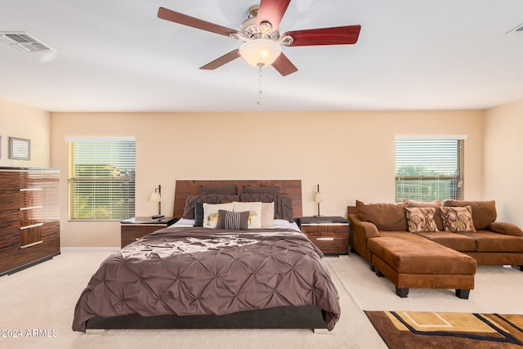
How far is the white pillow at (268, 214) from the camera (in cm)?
387.3
